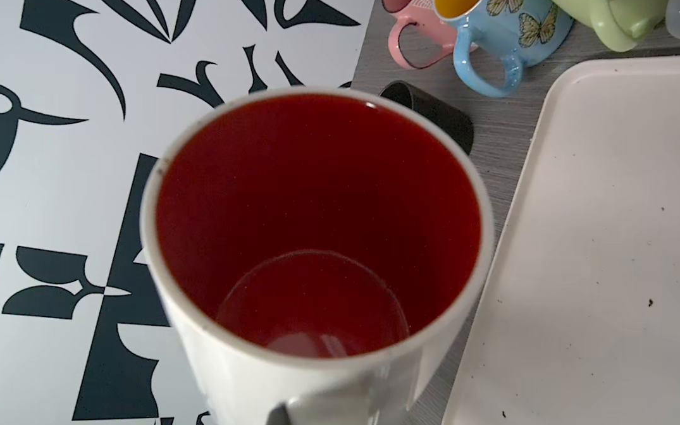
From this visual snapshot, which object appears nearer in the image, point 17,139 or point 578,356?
point 578,356

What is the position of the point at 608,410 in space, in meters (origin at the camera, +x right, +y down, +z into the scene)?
(0.205, 0.141, 0.317)

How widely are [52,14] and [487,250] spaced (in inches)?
27.22

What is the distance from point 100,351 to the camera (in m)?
0.70

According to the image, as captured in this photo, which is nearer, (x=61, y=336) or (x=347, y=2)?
(x=61, y=336)

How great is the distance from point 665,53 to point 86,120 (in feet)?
2.27

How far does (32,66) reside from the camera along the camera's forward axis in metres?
0.59

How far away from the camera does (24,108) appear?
59.2 centimetres

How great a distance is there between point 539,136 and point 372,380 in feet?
1.25

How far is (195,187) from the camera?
11.7 centimetres

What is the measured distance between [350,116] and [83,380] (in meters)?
0.77

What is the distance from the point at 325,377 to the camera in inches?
3.26

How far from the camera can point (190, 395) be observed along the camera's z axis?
0.80 meters

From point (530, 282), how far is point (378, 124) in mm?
325

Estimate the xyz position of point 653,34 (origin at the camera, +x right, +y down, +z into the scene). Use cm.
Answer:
(26.0, -13.8, 34.5)

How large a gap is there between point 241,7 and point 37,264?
0.48m

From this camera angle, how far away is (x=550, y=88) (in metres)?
0.42

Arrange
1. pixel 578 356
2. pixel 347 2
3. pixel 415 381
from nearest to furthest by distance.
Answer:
pixel 415 381 < pixel 578 356 < pixel 347 2

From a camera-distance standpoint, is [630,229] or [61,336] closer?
[630,229]

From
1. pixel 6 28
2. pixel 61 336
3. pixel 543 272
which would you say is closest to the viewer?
pixel 543 272

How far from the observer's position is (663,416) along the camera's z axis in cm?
28.9

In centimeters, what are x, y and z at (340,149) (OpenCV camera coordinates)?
(0.0, -1.8, 13.2)

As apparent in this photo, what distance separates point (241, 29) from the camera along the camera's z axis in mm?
704
